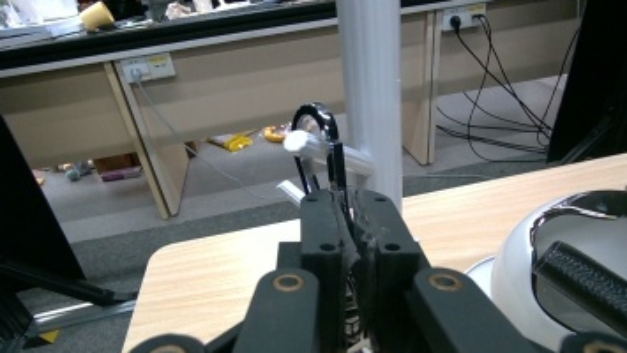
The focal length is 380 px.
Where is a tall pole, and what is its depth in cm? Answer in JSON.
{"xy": [371, 69], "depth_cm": 12.4}
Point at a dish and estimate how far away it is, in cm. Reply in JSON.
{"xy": [530, 247], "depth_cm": 21.8}
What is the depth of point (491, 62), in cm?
164.2
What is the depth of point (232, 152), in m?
2.233
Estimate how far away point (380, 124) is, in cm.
13.1
